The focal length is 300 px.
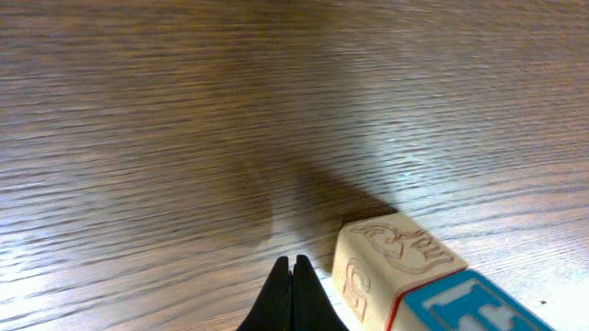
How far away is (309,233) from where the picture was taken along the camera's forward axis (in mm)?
108

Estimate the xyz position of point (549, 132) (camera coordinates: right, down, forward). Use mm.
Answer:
(110, -14, 127)

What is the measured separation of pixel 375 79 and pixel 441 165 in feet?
0.156

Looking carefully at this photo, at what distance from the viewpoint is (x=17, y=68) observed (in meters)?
0.064

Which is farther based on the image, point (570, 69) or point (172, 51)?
point (570, 69)

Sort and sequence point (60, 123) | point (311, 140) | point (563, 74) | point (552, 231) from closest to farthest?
point (60, 123), point (311, 140), point (563, 74), point (552, 231)

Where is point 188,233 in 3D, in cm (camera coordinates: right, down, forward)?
(-3.4, 2.1, 9.3)

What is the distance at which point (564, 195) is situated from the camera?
0.150 m

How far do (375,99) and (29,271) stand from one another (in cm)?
11.2

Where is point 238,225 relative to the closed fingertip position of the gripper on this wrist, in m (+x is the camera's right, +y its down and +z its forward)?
(-0.018, -0.014, 0.002)

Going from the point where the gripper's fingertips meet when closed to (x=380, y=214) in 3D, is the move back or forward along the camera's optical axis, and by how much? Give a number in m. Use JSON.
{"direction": "forward", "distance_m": 0.020}

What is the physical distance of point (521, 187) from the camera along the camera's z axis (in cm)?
13.6

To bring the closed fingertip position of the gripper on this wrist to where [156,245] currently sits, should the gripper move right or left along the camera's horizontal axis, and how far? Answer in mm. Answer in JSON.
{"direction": "left", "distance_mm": 42}

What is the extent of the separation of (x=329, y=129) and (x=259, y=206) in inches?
1.32

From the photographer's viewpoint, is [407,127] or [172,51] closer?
[172,51]

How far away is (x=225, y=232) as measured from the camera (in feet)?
0.319

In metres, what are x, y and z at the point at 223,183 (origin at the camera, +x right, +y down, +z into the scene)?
(-0.022, 0.005, 0.090)

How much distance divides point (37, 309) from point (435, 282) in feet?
0.387

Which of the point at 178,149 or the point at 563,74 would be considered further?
the point at 563,74

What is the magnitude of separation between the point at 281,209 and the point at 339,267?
0.113 feet

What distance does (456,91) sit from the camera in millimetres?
103

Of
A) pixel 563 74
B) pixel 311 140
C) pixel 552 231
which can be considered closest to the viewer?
pixel 311 140

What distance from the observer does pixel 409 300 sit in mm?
82

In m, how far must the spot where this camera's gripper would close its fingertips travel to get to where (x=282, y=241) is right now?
0.013

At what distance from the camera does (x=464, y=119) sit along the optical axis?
4.31 inches

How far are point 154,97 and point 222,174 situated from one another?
28 mm

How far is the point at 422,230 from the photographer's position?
108mm
